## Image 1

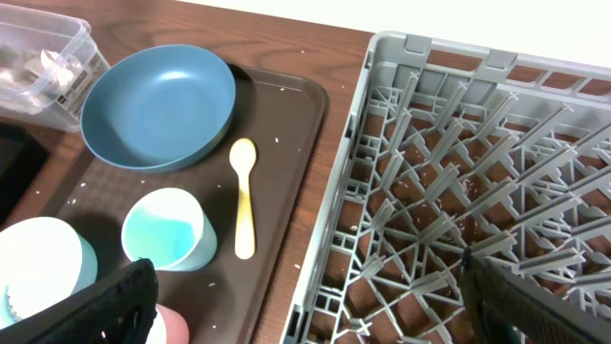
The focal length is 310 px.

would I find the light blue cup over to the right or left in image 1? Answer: left
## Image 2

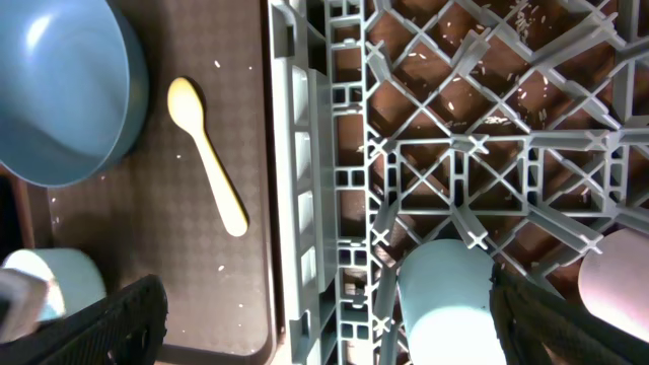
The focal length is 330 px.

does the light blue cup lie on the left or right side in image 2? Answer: right
